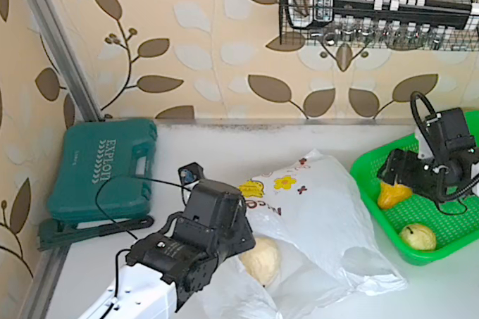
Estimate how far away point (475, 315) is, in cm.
95.6
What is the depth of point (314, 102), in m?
1.24
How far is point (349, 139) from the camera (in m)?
1.23
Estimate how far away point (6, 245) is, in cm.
93.9
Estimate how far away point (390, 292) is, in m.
0.76
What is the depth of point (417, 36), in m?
0.91
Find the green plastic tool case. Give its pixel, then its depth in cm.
(103, 172), 108.2 cm
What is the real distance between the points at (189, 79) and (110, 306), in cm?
76.6
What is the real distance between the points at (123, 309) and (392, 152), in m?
0.58
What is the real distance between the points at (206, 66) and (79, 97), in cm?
31.2
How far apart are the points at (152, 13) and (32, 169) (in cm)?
39.4
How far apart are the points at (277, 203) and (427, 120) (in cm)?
28.5
